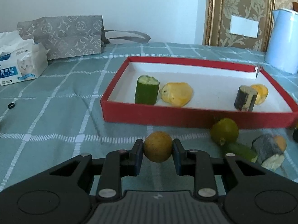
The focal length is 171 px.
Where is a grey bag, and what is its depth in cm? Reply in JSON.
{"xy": [66, 34], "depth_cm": 42.2}
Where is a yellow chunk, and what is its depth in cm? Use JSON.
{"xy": [177, 94], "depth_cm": 25.0}
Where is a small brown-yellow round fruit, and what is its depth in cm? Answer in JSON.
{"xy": [157, 145], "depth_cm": 13.3}
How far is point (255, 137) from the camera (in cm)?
20.9
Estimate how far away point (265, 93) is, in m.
0.274
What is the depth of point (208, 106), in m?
0.267
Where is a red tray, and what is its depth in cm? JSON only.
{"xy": [195, 118], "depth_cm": 21.3}
